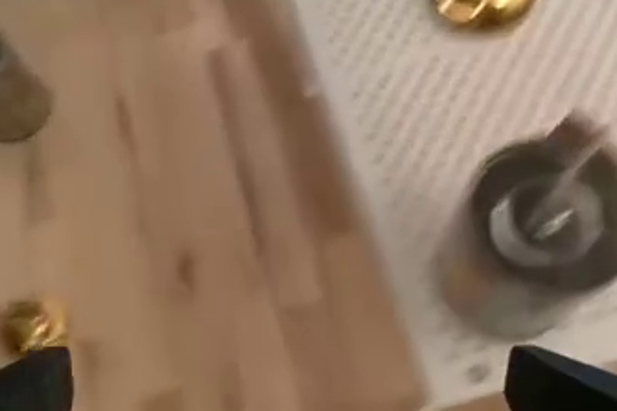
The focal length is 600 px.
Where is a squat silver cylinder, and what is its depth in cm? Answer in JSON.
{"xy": [518, 271], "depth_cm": 25.5}
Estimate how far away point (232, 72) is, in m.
0.600
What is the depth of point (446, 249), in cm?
32.0
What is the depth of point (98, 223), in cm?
57.6
